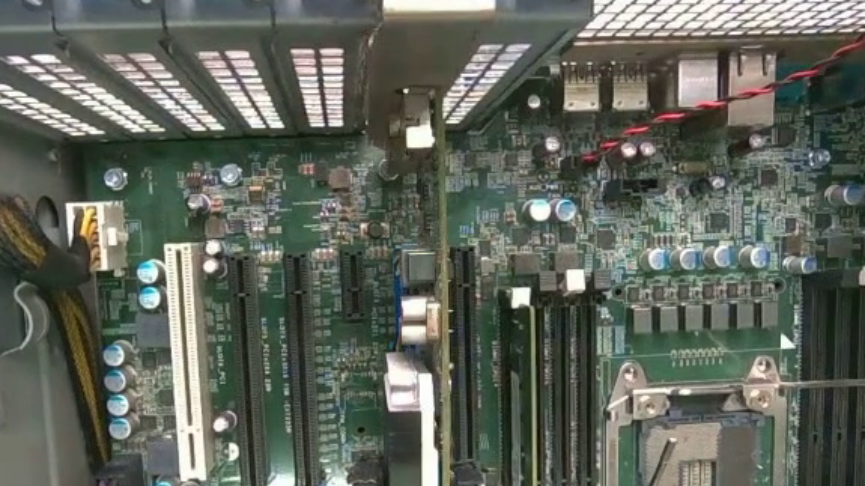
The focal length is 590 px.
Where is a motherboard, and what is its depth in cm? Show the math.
Location: (635, 292)
Edges: (106, 345), (841, 345)
Size in pixels = 841 - 106 = 735 px
Actual size ~ 28.5 cm
Distance from the camera = focal length * actual size / size in pixels = 590 * 28.5 / 735 = 22.9 cm
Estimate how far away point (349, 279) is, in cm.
21.7
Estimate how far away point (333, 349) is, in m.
0.227
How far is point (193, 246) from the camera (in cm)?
20.9
